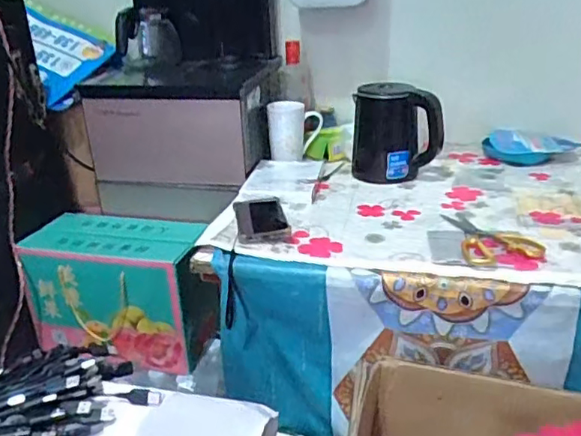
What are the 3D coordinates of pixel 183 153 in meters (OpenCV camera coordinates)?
(-0.200, -0.121, 1.081)

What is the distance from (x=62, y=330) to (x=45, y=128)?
38.3cm

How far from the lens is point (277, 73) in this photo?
1.178m

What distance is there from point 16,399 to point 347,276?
16.65 inches

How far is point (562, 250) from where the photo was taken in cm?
81.1

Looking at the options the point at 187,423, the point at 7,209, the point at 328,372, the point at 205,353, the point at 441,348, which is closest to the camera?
the point at 187,423

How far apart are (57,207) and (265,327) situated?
551 mm

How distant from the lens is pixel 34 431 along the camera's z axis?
54.1cm

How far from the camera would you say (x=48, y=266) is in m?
1.058

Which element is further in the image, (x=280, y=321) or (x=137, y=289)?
(x=137, y=289)

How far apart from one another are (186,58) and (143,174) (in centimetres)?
27.1

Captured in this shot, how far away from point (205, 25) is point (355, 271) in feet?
2.177

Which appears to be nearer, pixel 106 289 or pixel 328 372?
pixel 328 372

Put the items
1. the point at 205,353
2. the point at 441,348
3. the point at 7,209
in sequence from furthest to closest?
1. the point at 205,353
2. the point at 7,209
3. the point at 441,348

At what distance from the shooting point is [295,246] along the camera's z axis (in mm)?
855

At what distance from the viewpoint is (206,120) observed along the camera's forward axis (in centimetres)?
103.6

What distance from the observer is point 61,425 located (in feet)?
1.824

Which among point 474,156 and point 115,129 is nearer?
point 115,129

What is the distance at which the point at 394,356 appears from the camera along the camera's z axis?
0.822 metres

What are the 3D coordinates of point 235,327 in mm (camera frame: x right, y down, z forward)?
(-82, 163, 863)

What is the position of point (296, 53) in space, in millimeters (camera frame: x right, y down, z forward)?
(12, -334, 1174)

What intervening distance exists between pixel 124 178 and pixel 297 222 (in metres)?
0.390

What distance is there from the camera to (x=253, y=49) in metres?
1.198
